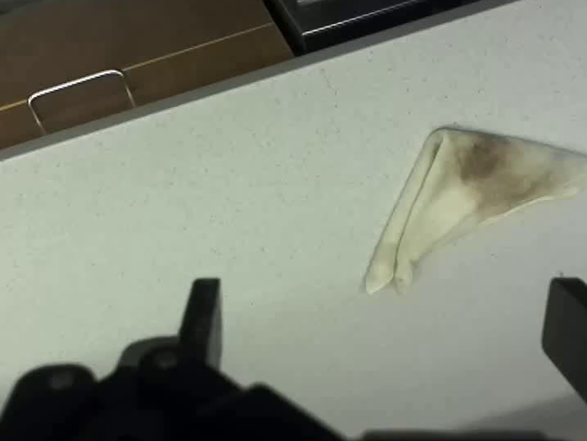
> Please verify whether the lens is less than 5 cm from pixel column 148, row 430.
No
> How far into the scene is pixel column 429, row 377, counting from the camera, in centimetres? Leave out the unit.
81.3
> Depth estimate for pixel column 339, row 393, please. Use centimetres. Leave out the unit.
79.8
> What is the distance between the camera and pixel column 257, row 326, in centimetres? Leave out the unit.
70.6
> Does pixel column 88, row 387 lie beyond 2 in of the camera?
Yes
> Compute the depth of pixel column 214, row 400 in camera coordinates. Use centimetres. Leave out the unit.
9.8
